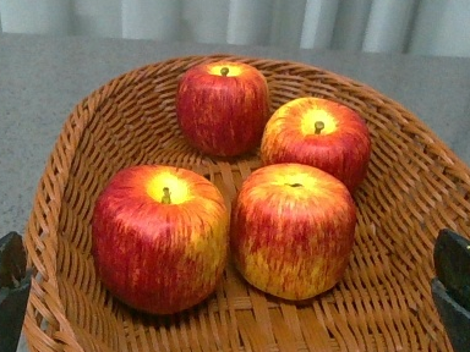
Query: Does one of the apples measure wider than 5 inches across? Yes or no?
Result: no
